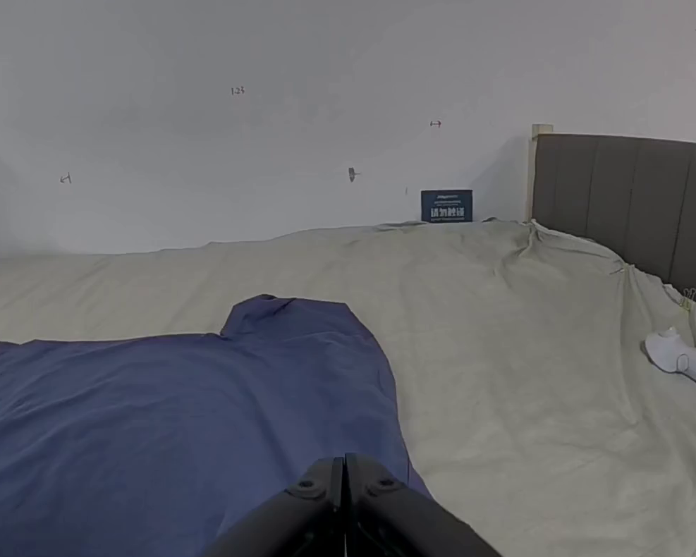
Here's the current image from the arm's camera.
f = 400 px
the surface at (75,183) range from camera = 1135 mm
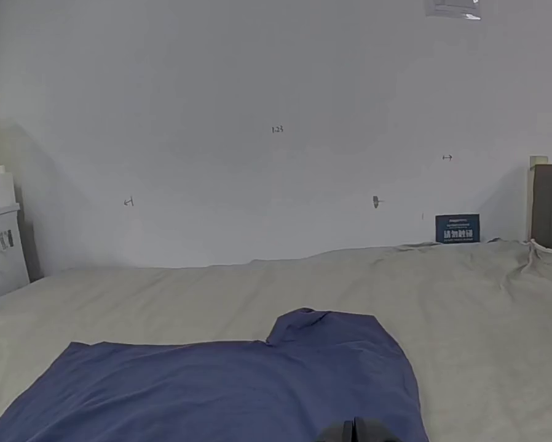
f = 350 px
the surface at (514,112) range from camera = 1071 mm
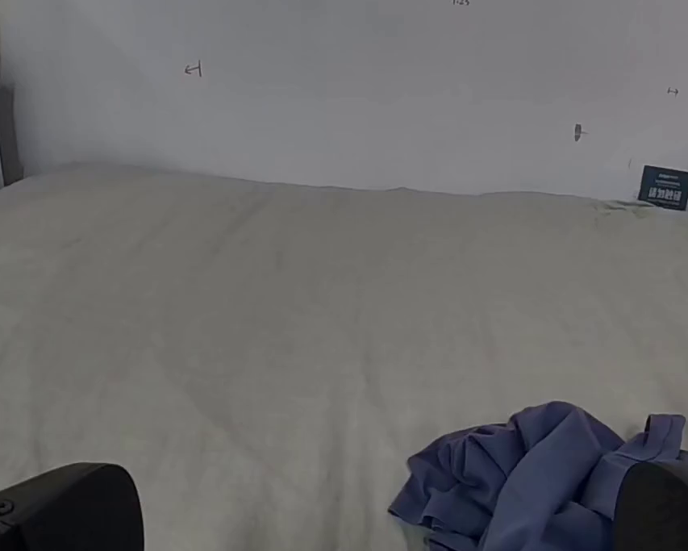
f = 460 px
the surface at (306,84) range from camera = 1024 mm
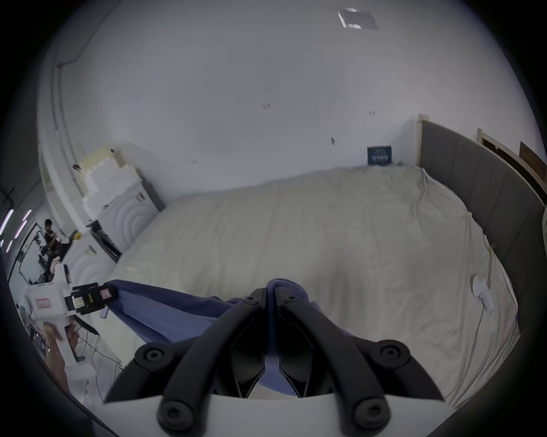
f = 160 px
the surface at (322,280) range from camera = 421 mm
